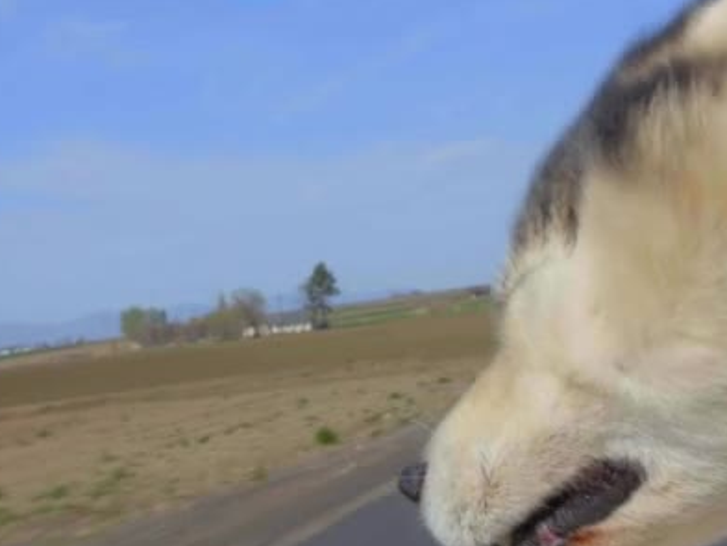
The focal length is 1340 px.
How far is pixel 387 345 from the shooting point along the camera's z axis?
66433 millimetres

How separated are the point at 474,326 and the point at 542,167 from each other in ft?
190

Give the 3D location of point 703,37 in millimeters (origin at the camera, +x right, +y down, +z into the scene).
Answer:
(749, -518, 3008)

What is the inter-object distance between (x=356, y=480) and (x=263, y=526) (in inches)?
110

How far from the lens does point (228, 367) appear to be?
66605mm

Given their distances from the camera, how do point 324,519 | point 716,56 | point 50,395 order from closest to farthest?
point 716,56 → point 324,519 → point 50,395

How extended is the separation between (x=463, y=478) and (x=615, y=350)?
54cm

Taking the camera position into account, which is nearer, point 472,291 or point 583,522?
point 583,522

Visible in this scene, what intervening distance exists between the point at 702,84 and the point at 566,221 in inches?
19.9

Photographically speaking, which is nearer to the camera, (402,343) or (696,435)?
(696,435)

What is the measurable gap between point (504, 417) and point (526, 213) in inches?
20.7

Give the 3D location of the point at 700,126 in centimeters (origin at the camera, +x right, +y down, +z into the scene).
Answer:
(73, -32, 294)

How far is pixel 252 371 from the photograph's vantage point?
202ft

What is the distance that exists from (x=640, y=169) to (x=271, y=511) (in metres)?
9.61

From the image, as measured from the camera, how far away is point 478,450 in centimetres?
337

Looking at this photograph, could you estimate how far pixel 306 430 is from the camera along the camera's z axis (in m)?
24.2

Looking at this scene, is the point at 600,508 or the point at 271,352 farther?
the point at 271,352

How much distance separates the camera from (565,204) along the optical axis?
329 cm

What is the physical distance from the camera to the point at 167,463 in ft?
69.2

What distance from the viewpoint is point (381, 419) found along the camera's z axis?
79.6 ft

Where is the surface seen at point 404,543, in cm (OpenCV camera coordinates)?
(27, 180, 900)

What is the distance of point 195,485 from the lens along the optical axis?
1697 cm

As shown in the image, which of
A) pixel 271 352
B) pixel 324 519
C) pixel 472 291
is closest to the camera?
pixel 472 291
